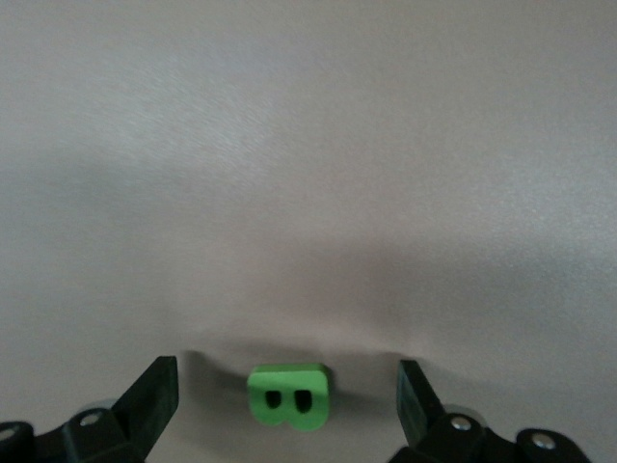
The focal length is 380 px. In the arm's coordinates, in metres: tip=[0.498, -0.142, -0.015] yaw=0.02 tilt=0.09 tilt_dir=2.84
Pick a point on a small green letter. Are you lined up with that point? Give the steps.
Small green letter: at (290, 393)
Spot straight below the gripper: (288, 377)
Error right in the image ≈ 0.004 m
Error up in the image ≈ 0.002 m
Image right, in the arm's axes = (cos(yaw), sin(yaw)) = (cos(0.02), sin(0.02)) = (1.000, 0.020)
Image up, in the arm's axes = (-sin(yaw), cos(yaw)) = (-0.020, 1.000)
Move = error right × image right + error up × image up = 0.004 × (1.000, 0.020) + 0.002 × (-0.020, 1.000) = (0.004, 0.002) m
New position = tip + move = (0.498, -0.142) + (0.004, 0.002) = (0.502, -0.140) m
Distance to move = √(0.004² + 0.002²) = 0.004 m
Lined up (within 0.02 m)? 0.004 < 0.02, so yes
